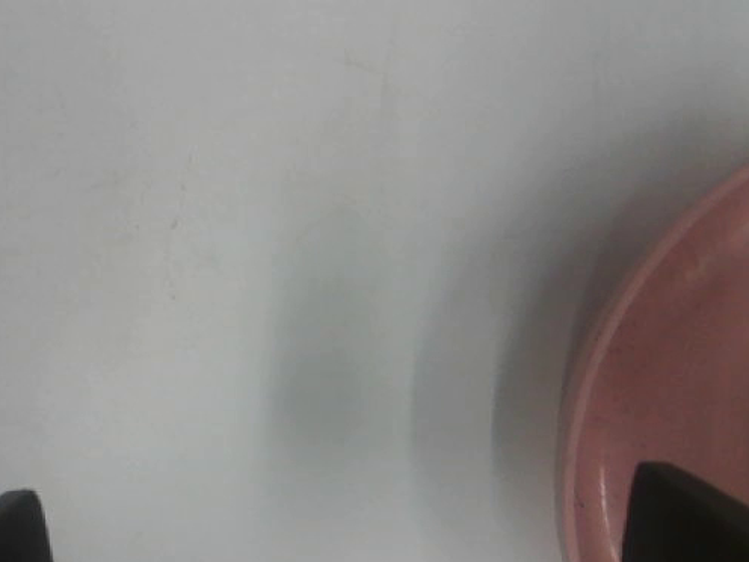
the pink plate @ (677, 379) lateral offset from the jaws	right 10.9 centimeters
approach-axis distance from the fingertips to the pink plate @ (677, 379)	10.6 centimeters
